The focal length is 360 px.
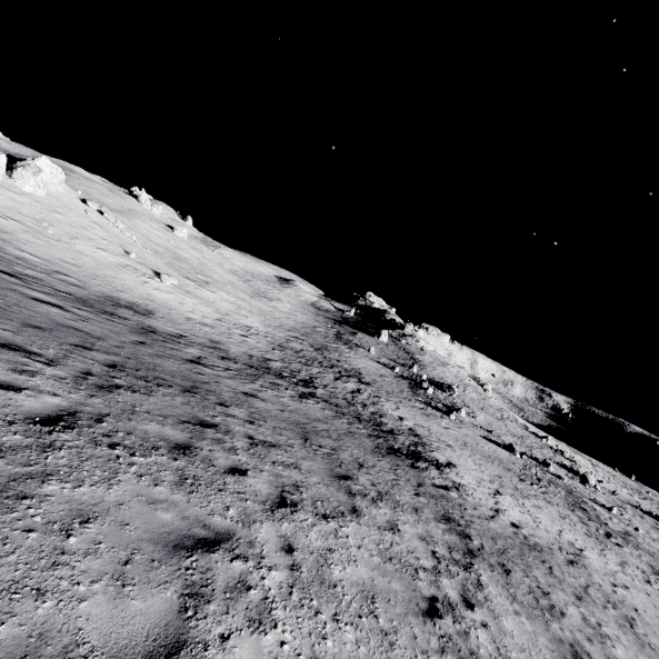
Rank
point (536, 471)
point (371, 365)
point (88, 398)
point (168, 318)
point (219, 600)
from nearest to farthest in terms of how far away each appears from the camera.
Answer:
point (219, 600)
point (88, 398)
point (168, 318)
point (536, 471)
point (371, 365)

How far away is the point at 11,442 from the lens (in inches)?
175

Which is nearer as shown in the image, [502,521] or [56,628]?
[56,628]

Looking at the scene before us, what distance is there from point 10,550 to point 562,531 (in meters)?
23.6

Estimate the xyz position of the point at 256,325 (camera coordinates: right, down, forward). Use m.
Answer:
(-8.65, -0.49, 41.67)

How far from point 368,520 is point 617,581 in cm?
1445

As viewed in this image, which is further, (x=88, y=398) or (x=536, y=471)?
(x=536, y=471)

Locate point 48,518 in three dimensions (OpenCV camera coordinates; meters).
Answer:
(-2.92, 1.96, 3.69)

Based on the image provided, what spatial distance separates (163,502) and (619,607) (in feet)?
50.6

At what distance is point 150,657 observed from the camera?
9.73ft

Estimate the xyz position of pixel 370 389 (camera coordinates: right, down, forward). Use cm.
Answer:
(416, 611, 3636)

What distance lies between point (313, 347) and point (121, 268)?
25.6m

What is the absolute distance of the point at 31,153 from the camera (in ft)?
208

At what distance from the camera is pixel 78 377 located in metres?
7.44

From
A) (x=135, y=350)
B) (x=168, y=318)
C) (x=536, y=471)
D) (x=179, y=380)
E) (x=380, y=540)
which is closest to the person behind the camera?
(x=380, y=540)

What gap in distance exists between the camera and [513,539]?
13.3 meters

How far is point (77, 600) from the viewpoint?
306 centimetres

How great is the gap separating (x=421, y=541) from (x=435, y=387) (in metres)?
56.7

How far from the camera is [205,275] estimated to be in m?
55.7

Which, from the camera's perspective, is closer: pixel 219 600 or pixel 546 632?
pixel 219 600

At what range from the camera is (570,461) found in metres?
55.4

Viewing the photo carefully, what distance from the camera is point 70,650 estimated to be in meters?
2.68

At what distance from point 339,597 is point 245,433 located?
5.04 meters
